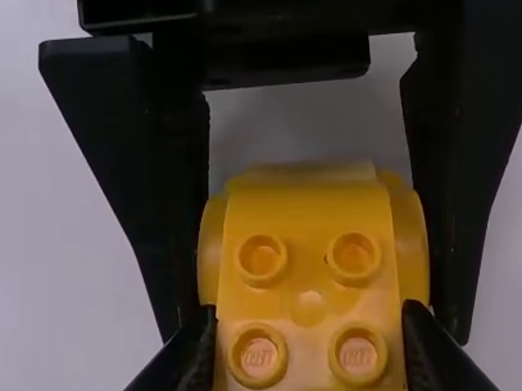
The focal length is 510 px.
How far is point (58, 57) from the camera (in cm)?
8.8
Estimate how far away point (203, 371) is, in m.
0.078
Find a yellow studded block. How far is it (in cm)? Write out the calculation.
Pixel: (308, 305)
Edges: (216, 307), (400, 307)
Span in the image = 400 - 216 = 184 px
Physical span ≈ 3.2 cm
Distance = focal length × physical span / span in the image = 510 × 3.2 / 184 = 8.9 cm
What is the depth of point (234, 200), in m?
0.102
